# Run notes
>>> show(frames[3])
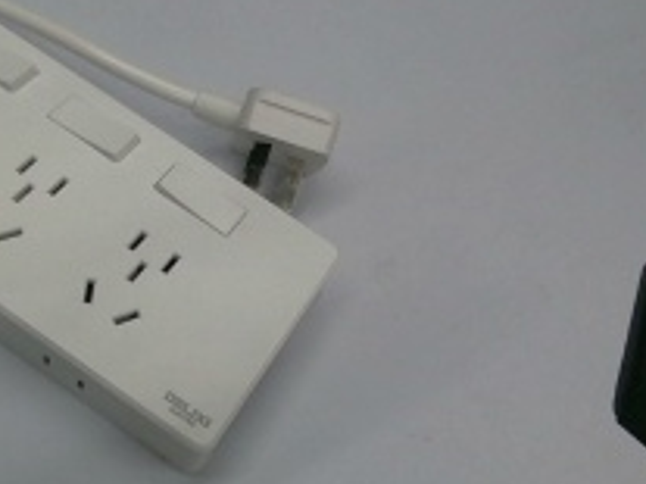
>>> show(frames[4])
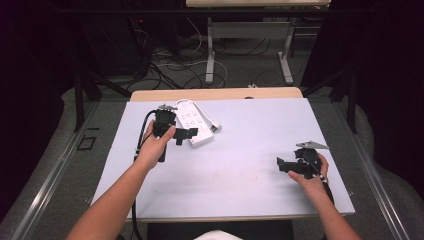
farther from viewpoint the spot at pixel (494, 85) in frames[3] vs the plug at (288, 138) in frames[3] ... the spot at pixel (494, 85) in frames[3]
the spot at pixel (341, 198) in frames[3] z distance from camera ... 27.7 cm
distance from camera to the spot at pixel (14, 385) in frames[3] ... 19.6 cm
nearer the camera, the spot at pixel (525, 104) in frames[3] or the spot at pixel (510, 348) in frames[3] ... the spot at pixel (510, 348) in frames[3]
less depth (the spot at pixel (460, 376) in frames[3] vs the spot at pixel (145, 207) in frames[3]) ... the spot at pixel (145, 207) in frames[3]
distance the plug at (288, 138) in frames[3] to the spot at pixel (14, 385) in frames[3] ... 12.4 cm
